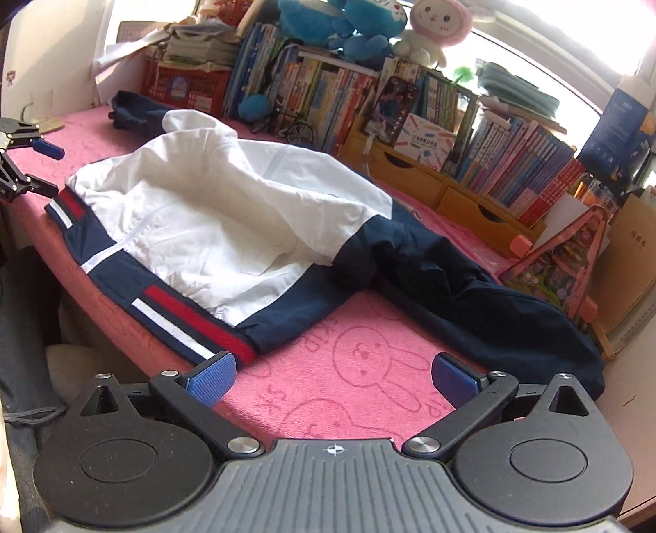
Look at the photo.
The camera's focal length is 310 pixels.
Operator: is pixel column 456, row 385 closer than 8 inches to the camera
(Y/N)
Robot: Y
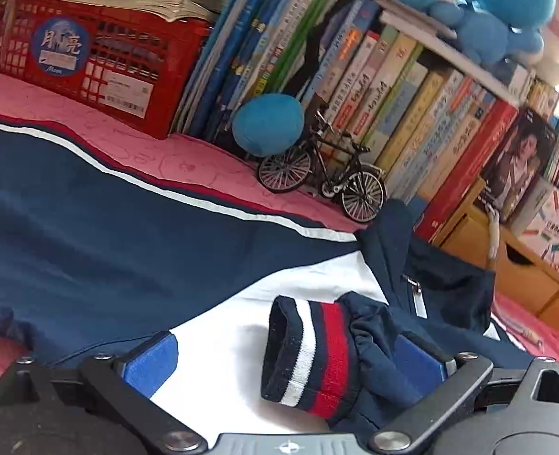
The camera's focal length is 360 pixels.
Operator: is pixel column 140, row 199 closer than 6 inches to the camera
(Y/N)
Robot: N
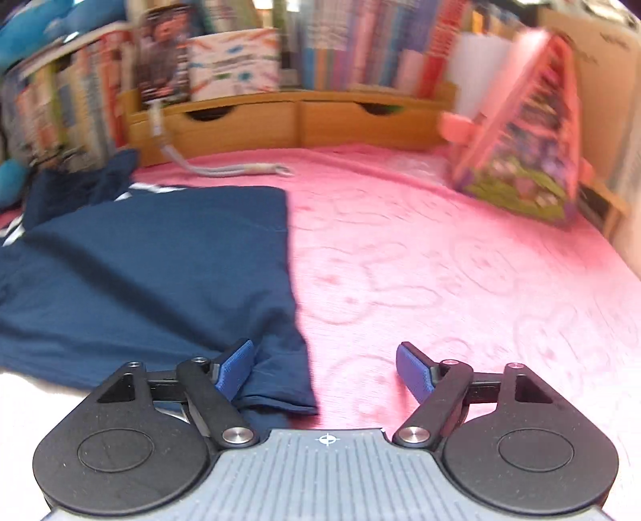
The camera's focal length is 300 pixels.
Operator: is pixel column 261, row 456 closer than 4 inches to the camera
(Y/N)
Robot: Y
